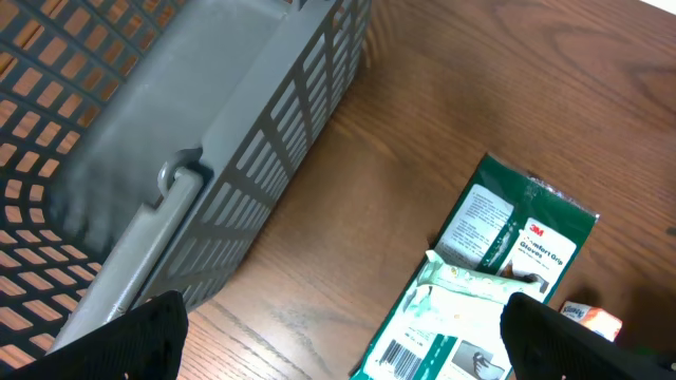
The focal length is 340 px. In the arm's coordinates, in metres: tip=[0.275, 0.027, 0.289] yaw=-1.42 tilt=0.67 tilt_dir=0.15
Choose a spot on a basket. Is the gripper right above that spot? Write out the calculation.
Basket: pixel (243, 137)
Spot straight below the gripper: (339, 277)
Offset right in the image: about -0.039 m
Offset up in the image: about 0.064 m
Image right, in the arm's axes = (cos(yaw), sin(yaw)) = (cos(-1.42), sin(-1.42)) = (0.150, -0.989)
Image up, in the arm's axes = (-sin(yaw), cos(yaw)) = (0.989, 0.150)
Move = offset right * image right + offset up * image up = -0.039 * (0.150, -0.989) + 0.064 * (0.989, 0.150) = (0.057, 0.048) m
New position = tip + move = (0.275, 0.027) + (0.057, 0.048) = (0.332, 0.075) m
Distance to move = sqrt(0.057^2 + 0.048^2) = 0.075 m
Lined up (within 0.02 m)? 0.075 >= 0.02, so no
